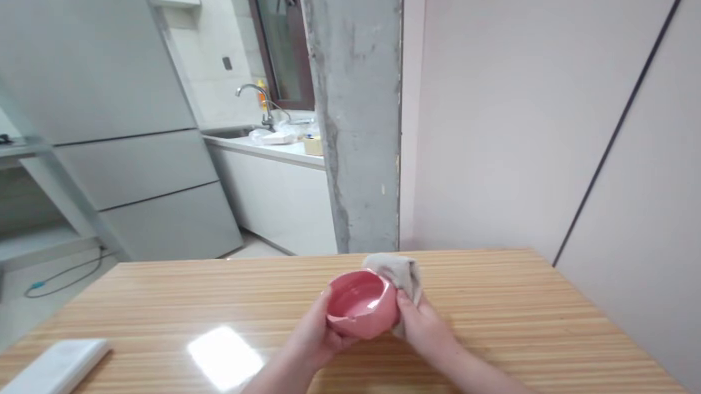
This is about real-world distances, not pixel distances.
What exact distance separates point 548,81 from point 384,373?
0.719m

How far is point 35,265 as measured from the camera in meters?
2.003

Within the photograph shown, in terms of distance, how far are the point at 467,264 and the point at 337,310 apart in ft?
0.953

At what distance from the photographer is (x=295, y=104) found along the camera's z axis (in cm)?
214.3

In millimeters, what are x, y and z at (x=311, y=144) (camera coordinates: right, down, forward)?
(-139, -245, 1150)

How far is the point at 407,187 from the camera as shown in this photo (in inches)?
31.24

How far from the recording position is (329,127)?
824mm

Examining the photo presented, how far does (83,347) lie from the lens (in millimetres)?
409

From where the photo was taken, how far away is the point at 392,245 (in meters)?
0.863

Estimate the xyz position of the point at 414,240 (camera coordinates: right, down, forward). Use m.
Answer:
(0.189, 0.172, 0.885)

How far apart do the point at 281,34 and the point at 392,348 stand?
7.163ft

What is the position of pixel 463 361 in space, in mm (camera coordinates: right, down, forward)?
(118, 225, 295)

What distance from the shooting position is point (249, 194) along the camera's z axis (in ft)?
5.551

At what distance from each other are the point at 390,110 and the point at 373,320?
0.534 meters

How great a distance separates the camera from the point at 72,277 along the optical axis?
6.005 feet

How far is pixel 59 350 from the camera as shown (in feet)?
1.317

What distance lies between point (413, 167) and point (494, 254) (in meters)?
0.322
